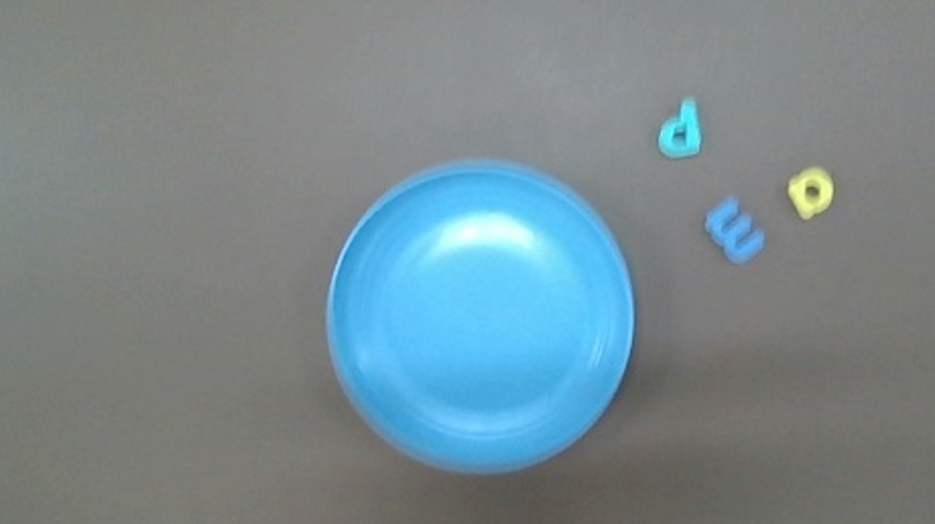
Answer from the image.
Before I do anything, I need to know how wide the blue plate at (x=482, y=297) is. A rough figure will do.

20 centimeters

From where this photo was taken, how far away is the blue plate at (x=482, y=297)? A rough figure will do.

52 centimeters

